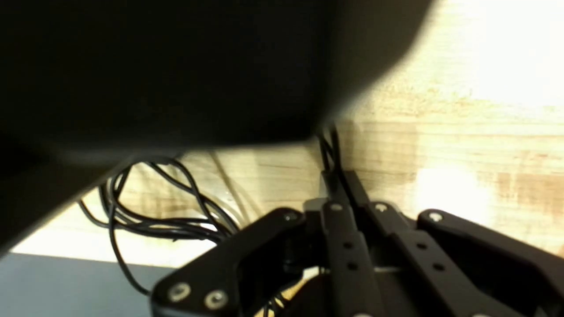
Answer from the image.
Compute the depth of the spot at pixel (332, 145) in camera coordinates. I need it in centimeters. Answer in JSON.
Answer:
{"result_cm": 17.1}
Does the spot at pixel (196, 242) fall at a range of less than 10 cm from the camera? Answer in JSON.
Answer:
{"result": false}
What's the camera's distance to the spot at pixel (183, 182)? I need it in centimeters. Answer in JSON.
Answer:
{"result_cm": 18.6}
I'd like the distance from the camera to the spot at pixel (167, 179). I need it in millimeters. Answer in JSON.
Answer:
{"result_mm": 186}
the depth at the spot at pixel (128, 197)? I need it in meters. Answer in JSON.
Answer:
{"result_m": 0.192}
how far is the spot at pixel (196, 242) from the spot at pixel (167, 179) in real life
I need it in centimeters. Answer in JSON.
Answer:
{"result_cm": 4.2}
